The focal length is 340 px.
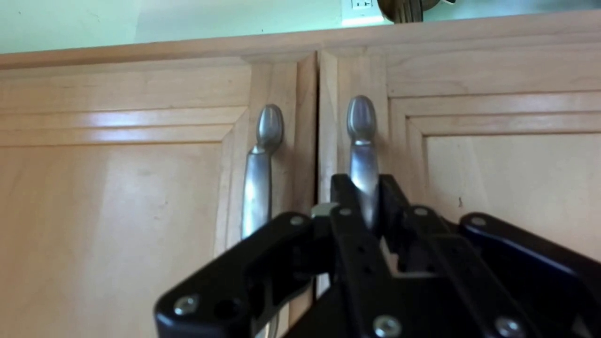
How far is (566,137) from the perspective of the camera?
0.181m

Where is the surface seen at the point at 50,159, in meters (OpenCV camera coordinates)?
(-0.162, -0.006, 0.221)

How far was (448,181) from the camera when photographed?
7.23 inches

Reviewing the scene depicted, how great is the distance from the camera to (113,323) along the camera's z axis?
192 millimetres

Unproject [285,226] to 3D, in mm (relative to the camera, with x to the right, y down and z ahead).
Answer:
(-6, 19, 116)

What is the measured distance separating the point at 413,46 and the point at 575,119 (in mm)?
94

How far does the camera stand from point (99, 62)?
24.5 cm

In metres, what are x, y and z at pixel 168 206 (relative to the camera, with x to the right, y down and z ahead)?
(-0.079, 0.022, 0.204)

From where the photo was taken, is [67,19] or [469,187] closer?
[469,187]

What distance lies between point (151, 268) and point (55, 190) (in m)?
0.084

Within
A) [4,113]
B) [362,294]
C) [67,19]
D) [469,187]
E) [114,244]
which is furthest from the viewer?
[67,19]

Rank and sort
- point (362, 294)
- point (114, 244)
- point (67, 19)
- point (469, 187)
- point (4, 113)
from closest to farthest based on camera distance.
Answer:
point (362, 294) < point (469, 187) < point (114, 244) < point (4, 113) < point (67, 19)

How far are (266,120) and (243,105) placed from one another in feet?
0.067

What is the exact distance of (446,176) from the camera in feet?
0.605

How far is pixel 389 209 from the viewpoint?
150 mm

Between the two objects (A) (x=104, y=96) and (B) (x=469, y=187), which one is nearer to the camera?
(B) (x=469, y=187)

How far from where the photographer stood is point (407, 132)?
190 mm

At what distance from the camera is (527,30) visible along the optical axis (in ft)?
0.691

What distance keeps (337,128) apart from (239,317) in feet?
0.410

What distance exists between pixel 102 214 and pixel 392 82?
0.189 m

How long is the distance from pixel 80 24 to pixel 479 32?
21.48 inches

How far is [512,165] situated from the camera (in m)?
0.182
